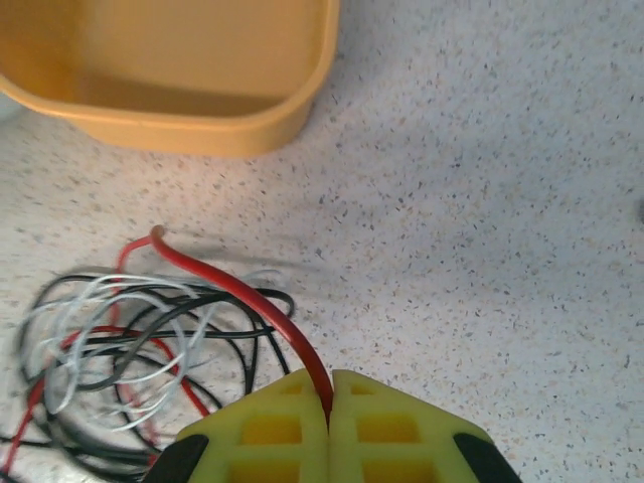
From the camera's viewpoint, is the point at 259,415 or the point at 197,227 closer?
the point at 259,415

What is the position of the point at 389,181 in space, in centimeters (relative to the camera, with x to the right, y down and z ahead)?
(4.0, -3.9, 24.0)

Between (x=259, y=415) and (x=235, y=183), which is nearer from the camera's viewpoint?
(x=259, y=415)

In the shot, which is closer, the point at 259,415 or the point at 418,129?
the point at 259,415

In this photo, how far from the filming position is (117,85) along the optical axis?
0.237 m

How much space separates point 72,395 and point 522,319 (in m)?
0.255

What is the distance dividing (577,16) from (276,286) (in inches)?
10.71

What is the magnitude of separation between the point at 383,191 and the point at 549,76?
13.9 centimetres

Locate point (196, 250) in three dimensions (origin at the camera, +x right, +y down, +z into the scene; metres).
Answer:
(-0.073, 0.003, 0.227)

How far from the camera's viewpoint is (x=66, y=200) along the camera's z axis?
0.748ft

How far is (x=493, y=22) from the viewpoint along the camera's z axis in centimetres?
26.3

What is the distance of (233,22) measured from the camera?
0.249 m

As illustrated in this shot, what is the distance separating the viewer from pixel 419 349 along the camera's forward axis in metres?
0.223

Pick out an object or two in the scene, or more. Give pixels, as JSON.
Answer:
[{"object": "thin red wire", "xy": [252, 297]}]

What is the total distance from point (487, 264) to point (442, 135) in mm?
84

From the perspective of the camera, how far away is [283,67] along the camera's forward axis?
244mm

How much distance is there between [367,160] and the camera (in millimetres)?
241

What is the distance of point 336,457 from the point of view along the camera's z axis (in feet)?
0.189
